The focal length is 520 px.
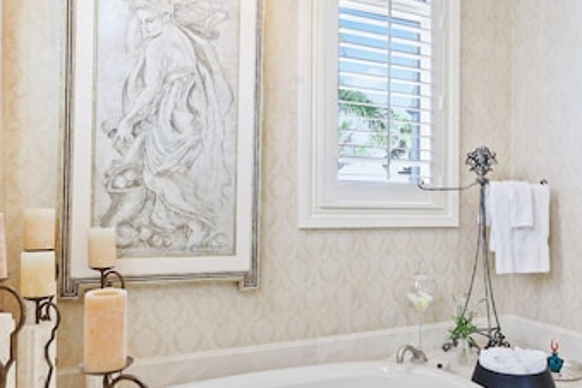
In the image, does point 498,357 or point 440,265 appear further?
point 440,265

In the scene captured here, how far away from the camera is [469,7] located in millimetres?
2732

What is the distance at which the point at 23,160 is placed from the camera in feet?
6.61

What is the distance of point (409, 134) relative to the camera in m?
2.55

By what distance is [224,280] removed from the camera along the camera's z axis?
7.20ft

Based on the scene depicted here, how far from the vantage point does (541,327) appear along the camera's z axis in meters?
2.51

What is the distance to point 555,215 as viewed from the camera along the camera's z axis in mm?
2488

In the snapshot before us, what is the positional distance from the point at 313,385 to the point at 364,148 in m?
1.11

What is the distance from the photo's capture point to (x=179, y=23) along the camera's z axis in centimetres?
218

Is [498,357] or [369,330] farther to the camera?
[369,330]

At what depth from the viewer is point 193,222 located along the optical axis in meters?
2.15

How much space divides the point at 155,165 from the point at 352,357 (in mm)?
1219

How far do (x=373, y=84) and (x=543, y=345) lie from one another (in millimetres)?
1598

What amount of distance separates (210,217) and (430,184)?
3.71 feet

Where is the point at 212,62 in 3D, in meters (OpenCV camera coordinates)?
(-0.31, -0.53, 2.20)

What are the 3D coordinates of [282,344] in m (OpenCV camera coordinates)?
(-0.03, 0.67, 2.28)

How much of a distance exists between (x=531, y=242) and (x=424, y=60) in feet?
3.49

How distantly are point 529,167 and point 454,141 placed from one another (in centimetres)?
46

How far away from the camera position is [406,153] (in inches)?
99.9

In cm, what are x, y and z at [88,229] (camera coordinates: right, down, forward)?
(-73, 14, 202)

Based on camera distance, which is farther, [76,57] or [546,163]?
[546,163]
